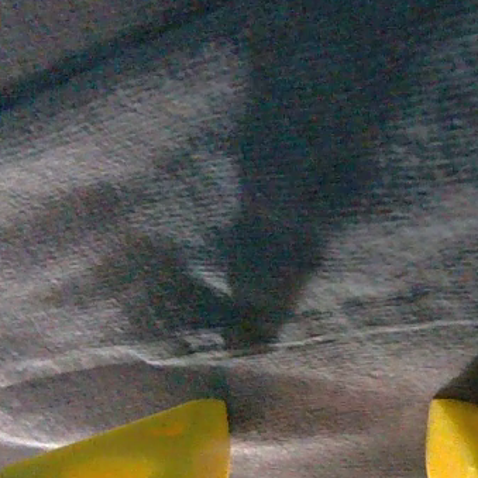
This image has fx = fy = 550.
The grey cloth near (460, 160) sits 0.05 m from the gripper's fingertips.
